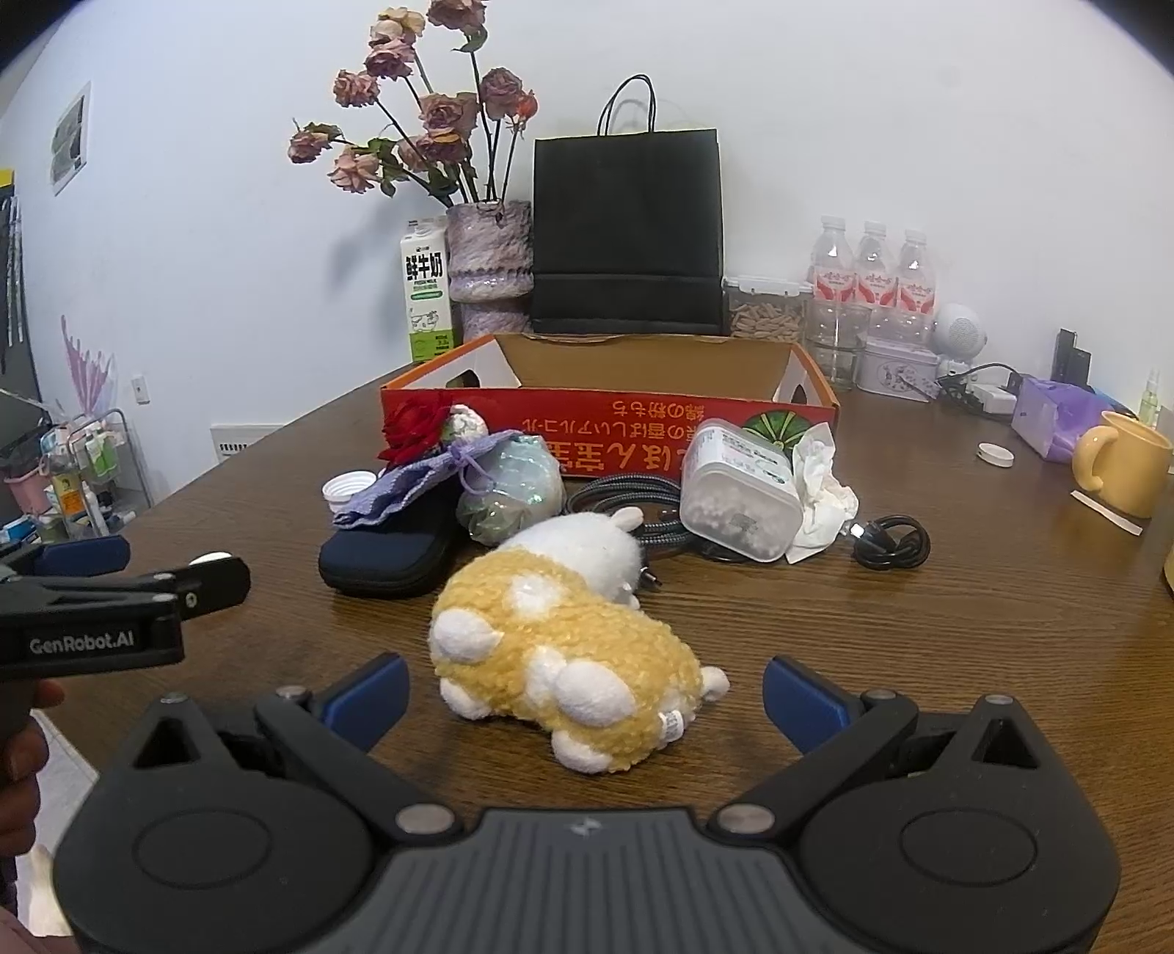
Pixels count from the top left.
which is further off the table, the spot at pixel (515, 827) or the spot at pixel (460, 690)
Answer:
the spot at pixel (515, 827)
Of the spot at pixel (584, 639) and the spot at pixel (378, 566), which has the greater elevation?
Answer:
the spot at pixel (584, 639)
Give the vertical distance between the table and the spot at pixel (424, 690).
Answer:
around 0 centimetres
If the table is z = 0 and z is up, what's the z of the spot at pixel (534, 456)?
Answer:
around 5 centimetres
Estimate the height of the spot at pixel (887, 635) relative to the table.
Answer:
around 0 centimetres
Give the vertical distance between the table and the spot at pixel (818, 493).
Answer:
around 3 centimetres
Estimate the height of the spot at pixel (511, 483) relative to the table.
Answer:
around 5 centimetres
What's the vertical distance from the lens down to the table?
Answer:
around 17 centimetres
